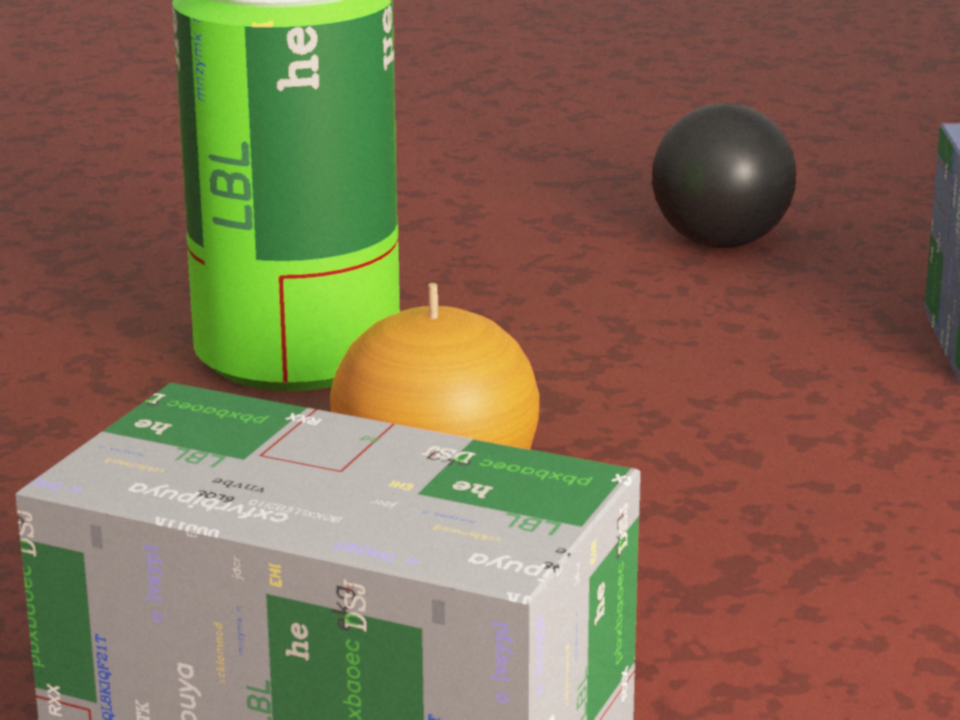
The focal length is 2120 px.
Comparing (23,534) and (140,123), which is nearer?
(23,534)

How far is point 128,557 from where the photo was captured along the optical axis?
477mm

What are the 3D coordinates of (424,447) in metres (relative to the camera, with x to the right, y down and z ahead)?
(-0.013, 0.021, 0.504)

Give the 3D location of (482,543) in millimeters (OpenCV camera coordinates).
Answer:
(1, 40, 460)

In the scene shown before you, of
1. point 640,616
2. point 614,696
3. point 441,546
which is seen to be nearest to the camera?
point 441,546

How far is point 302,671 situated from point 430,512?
1.77 inches

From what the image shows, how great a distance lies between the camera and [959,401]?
0.708 m

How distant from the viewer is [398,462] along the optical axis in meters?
0.496

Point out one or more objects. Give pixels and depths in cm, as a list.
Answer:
- ball [724, 175]: 80.9 cm

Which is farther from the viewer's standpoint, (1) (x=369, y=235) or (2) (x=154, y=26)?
(2) (x=154, y=26)

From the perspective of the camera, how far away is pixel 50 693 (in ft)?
1.651

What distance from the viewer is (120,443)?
0.506m

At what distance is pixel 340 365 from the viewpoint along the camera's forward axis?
0.631 m

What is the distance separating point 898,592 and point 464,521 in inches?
6.84

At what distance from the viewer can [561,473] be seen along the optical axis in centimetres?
49.1

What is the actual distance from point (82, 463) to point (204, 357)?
23.0cm

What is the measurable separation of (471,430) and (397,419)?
0.021 meters

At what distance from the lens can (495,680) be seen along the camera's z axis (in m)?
0.448
